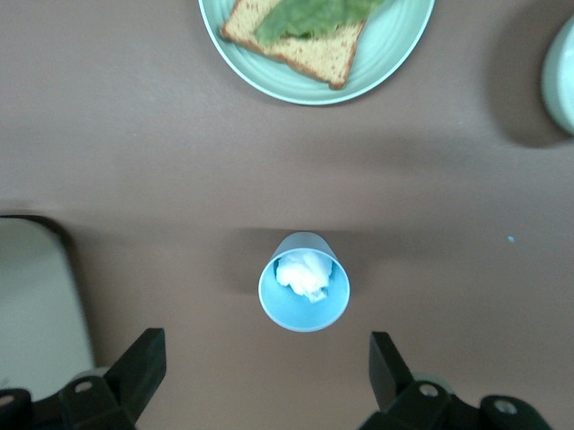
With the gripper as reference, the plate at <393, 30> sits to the right.
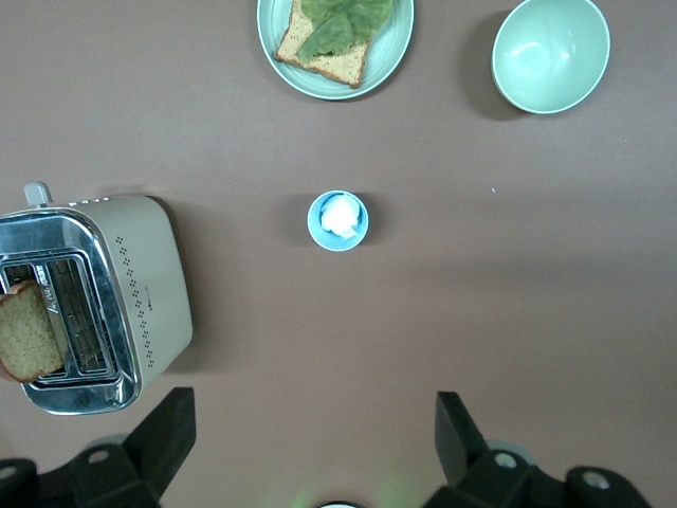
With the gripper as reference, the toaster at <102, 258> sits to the left.
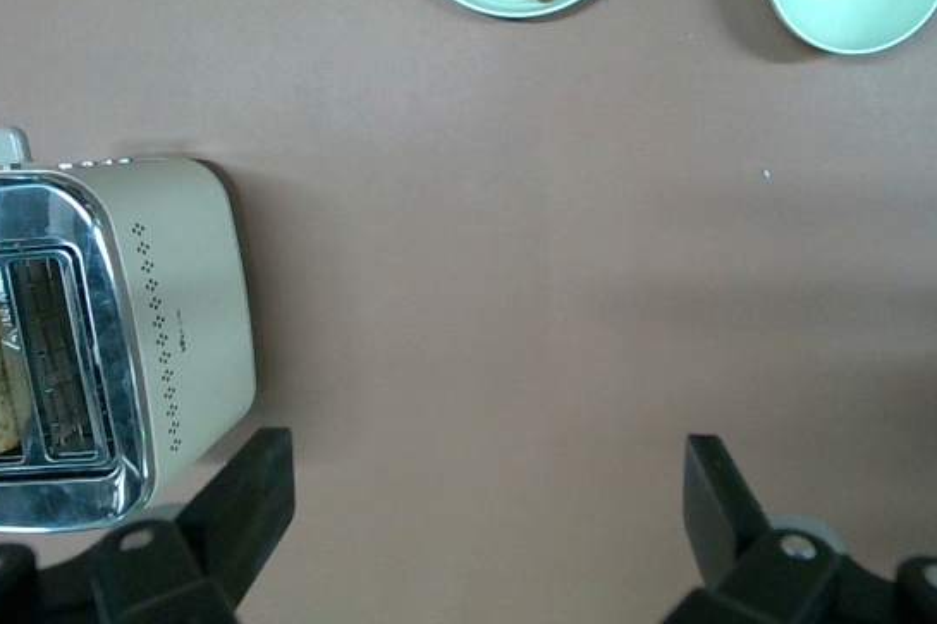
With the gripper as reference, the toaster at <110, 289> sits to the left.
